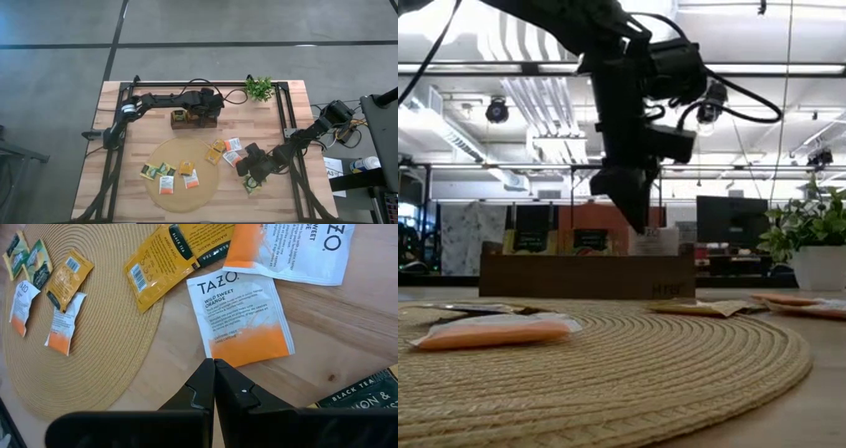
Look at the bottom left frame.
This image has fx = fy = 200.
* **required jaw opening for the Wild Sweet Orange sachet @ column 242, row 320:** 0.064 meters
